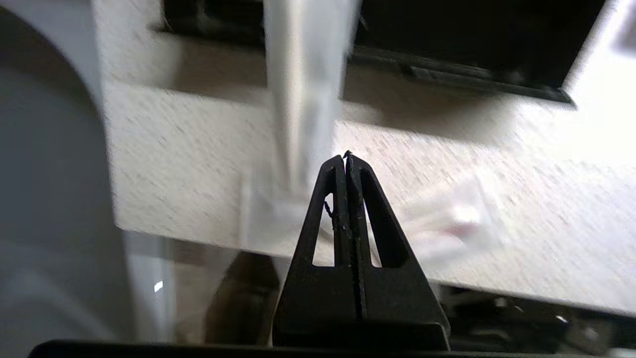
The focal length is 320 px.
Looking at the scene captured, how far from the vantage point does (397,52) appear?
0.627 ft

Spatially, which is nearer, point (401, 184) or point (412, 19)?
point (412, 19)

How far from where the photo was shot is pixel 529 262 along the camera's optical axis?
257 millimetres

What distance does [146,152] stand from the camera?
0.783ft

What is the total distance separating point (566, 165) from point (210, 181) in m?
0.254

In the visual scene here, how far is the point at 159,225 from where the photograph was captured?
0.876ft

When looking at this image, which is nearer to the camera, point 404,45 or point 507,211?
point 404,45

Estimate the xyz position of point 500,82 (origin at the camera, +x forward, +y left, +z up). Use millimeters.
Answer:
(172, -97, 54)

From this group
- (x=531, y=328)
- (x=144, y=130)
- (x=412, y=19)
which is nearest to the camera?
(x=412, y=19)

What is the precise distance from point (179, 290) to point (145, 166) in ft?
1.485

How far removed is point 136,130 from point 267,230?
120 mm

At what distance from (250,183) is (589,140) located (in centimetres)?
23.6

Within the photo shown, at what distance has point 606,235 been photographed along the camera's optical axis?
0.243 meters

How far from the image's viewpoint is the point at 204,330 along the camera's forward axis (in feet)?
2.186

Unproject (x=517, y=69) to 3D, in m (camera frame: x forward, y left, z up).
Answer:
(0.185, -0.115, 0.065)

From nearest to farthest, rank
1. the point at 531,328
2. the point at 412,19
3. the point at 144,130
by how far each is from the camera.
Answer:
the point at 412,19, the point at 144,130, the point at 531,328

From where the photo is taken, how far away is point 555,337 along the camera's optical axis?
13.14 inches

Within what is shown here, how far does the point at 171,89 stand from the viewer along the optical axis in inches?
8.57

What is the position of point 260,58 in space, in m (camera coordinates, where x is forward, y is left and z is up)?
(0.207, 0.037, 0.079)

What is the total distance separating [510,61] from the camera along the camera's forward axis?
18.7 centimetres

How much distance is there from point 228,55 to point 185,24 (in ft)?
0.111

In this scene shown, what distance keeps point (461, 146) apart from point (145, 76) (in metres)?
0.218
